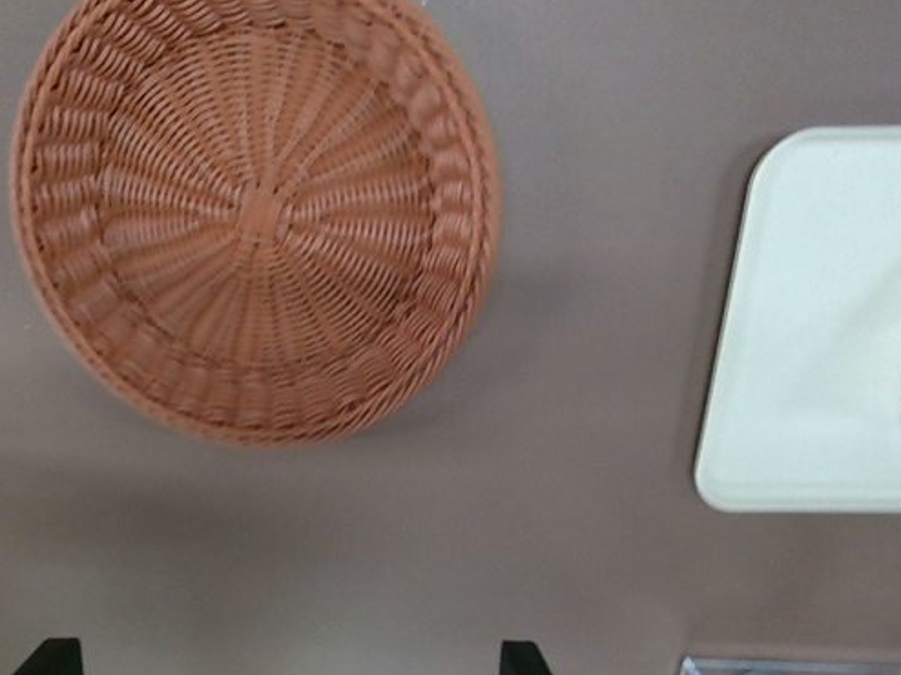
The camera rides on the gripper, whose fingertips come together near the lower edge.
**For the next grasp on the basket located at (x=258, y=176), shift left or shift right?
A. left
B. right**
A. left

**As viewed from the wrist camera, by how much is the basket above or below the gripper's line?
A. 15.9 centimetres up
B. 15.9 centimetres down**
A. 15.9 centimetres up

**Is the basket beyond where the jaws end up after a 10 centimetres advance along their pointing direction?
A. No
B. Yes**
B. Yes

